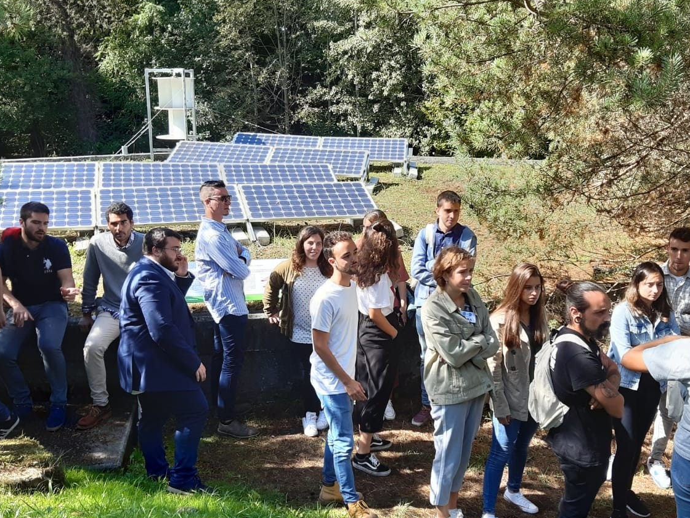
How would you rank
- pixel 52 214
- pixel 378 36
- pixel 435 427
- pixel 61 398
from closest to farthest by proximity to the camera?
pixel 435 427 → pixel 61 398 → pixel 52 214 → pixel 378 36

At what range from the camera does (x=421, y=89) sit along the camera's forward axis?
2873 cm

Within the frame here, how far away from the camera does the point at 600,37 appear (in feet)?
17.2

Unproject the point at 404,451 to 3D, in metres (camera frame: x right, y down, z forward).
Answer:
(0.51, 1.64, 6.51)

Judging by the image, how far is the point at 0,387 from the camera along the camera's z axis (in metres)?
6.63

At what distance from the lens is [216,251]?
635 cm

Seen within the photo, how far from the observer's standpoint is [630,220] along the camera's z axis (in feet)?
28.1

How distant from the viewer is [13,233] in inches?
245

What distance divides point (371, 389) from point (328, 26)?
2455 centimetres

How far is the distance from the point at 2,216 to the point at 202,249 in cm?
683

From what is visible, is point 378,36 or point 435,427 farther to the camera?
point 378,36

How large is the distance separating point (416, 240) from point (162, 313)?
2.61 metres

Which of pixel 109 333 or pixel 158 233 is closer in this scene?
pixel 158 233

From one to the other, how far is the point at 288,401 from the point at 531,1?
13.3 feet

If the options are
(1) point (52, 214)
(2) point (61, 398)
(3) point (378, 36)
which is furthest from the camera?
(3) point (378, 36)

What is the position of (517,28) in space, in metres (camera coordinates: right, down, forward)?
(1.34, -1.79, 5.98)

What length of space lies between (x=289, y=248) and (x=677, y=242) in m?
7.26

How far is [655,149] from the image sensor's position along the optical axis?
7668 millimetres

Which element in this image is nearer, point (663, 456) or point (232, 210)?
point (663, 456)

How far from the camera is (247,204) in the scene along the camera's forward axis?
43.0ft

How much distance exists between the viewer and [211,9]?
30.3 meters

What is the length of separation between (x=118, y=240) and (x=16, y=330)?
105cm

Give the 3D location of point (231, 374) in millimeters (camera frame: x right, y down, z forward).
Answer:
(-965, 985, 6543)
